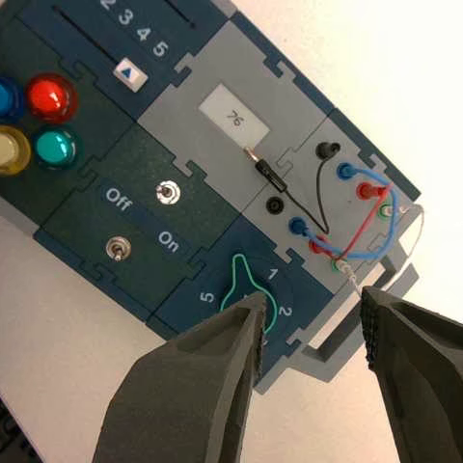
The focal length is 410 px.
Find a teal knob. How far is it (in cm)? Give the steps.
Position in the image: (56, 147)
Endpoints: (55, 129), (55, 167)
Size in the image = 167 − 129 = 38 px
Actual size ≈ 2.5 cm
Depth = focal length × actual size / size in the image = 410 × 2.5 / 38 = 27.0 cm
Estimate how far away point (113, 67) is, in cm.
28.2
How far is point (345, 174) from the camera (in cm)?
31.7
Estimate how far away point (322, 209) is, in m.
0.319
